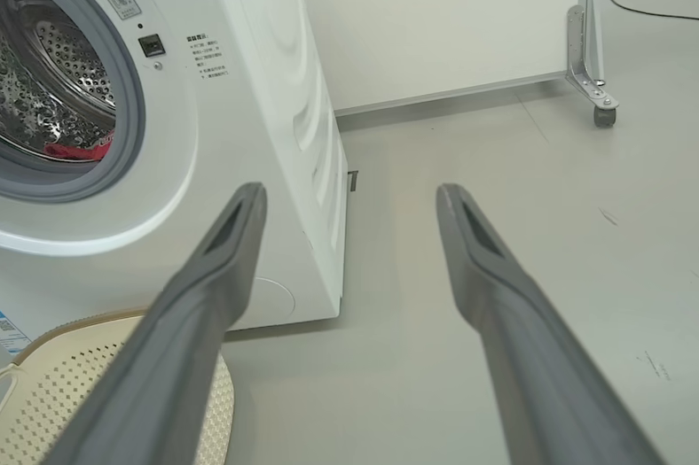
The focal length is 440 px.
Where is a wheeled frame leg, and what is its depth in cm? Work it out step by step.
Pixel: (587, 84)
Endpoints: (567, 20), (605, 126)
Span in pixels = sqrt((605 - 567)^2 + (126 - 20)^2) = 113 px
Physical span: about 25.6 cm
Distance = focal length * physical span / span in pixels = 440 * 25.6 / 113 = 99.7 cm
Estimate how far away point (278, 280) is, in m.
0.606
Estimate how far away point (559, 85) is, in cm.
115.2
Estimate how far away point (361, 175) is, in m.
1.012
